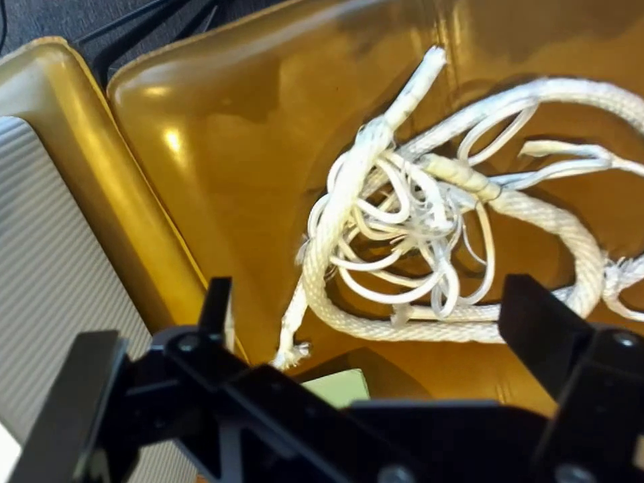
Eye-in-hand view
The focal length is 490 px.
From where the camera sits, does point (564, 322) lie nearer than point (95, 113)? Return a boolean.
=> true
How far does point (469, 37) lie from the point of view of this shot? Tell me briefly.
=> The distance from the camera to point (469, 37) is 32.1 centimetres.
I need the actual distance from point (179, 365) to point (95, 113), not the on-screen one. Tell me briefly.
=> From point (179, 365) to point (95, 113) it is 29.1 centimetres.
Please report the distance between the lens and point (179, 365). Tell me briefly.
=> In this image, the depth of point (179, 365) is roughly 10.8 centimetres.
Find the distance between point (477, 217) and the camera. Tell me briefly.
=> Point (477, 217) sits 37.7 centimetres from the camera.
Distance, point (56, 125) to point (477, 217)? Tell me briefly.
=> Point (56, 125) and point (477, 217) are 31.7 centimetres apart.
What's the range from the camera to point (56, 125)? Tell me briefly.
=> Point (56, 125) appears at a camera distance of 34.3 centimetres.
